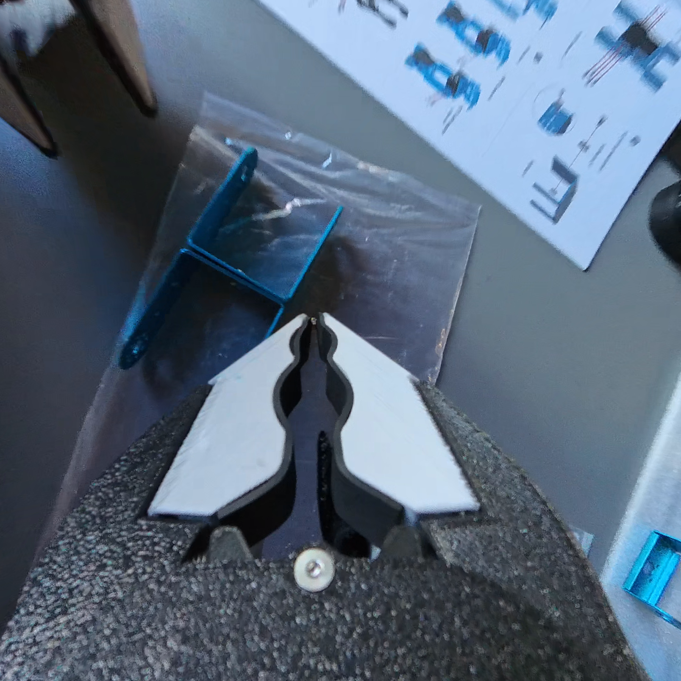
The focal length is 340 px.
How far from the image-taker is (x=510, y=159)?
23.7cm

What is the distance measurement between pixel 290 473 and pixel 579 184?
28.0 centimetres

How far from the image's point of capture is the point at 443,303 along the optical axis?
217mm

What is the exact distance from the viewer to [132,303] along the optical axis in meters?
0.174

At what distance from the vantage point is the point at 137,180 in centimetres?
18.1

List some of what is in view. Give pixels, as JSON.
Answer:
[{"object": "brackets", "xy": [236, 270]}, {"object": "tiny screw", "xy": [313, 321]}]

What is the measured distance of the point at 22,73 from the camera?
0.567ft

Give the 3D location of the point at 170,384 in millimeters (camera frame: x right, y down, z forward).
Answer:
(-91, 23, 174)

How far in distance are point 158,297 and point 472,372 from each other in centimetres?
18.2

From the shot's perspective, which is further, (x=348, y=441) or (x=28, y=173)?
(x=28, y=173)

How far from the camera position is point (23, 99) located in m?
0.110

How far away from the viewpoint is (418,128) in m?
0.224

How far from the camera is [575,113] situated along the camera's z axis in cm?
25.1

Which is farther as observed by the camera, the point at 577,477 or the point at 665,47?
the point at 665,47

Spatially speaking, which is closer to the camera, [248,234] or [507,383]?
[248,234]

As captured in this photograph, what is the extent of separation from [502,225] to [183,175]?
19.7cm

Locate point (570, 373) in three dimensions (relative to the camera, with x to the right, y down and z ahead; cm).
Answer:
(14.8, 2.2, 23.2)

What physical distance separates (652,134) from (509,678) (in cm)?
35.0
